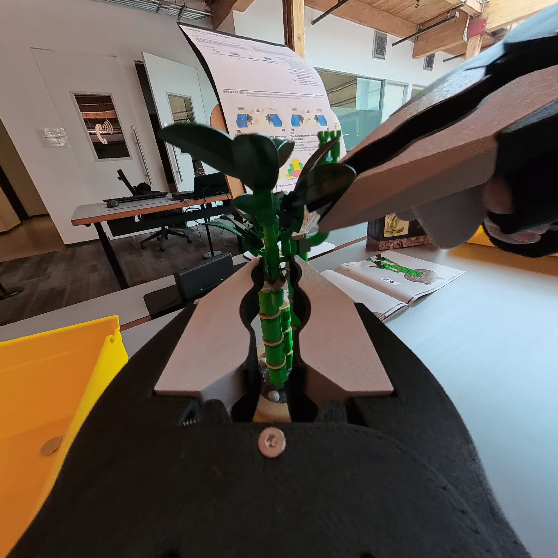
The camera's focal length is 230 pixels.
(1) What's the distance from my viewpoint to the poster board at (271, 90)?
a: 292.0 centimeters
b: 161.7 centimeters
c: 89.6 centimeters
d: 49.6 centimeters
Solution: d
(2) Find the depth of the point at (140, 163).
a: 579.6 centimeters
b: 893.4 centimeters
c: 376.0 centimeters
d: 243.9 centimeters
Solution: c
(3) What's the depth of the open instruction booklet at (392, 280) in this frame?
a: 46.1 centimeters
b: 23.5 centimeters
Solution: a
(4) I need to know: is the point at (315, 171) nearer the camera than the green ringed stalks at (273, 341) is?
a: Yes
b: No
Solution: a
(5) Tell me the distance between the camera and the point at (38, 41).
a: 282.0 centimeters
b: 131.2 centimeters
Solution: a
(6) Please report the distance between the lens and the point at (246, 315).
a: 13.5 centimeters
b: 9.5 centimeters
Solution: b
